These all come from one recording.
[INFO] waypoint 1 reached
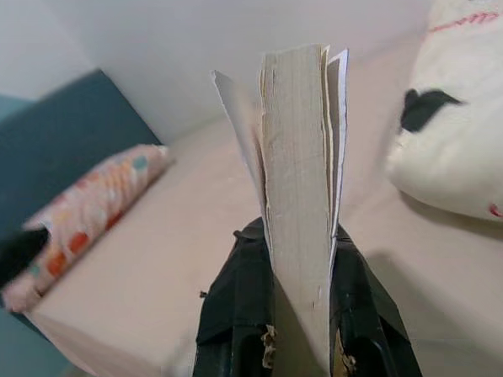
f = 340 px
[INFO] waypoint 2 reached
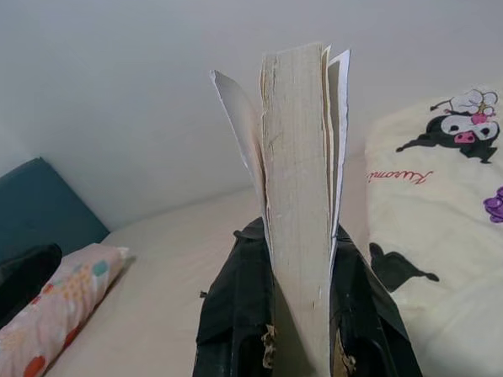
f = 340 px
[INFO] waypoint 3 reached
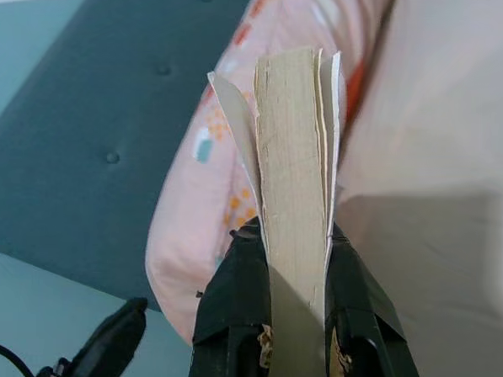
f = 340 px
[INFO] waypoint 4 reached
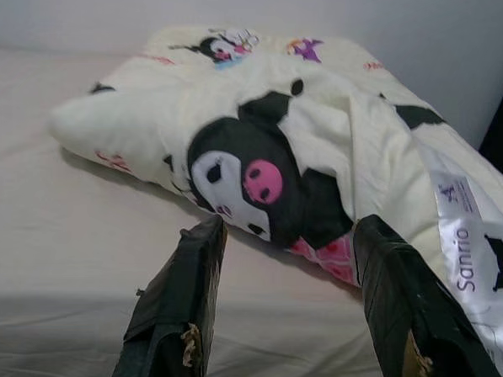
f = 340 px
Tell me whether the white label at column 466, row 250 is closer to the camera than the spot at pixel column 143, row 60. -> yes
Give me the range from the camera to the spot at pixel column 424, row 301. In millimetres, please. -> about 68 mm
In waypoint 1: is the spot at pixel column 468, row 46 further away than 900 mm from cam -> no
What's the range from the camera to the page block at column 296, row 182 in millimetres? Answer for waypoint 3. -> about 90 mm
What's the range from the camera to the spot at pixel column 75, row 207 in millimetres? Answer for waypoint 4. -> about 413 mm
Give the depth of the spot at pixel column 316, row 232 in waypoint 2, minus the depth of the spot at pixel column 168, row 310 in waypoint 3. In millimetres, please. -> -279 mm
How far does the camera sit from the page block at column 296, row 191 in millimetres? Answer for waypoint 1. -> about 89 mm
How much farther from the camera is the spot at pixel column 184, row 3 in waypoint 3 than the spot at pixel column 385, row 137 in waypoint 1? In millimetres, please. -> 308 mm
